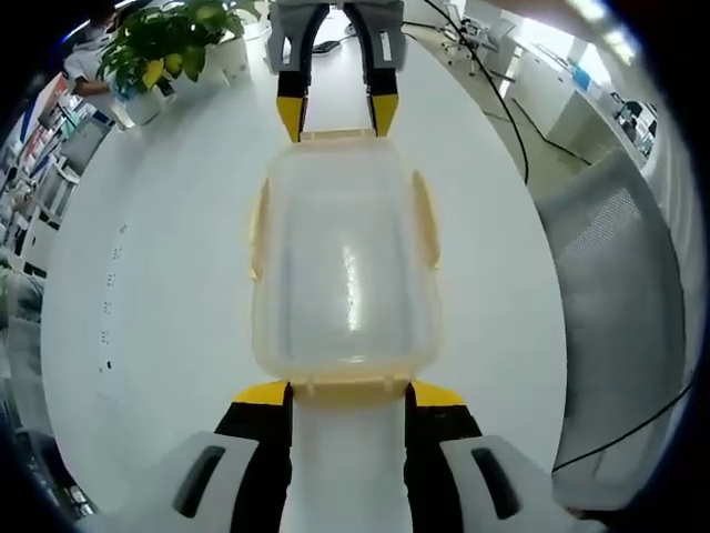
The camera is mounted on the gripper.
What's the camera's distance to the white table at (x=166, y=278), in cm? 20.8cm
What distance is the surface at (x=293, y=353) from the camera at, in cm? 17.6cm
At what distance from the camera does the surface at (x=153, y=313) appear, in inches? 7.7in
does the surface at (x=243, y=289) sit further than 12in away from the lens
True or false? False
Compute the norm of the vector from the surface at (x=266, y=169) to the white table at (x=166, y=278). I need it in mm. 175mm
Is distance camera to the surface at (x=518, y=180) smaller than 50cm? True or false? True
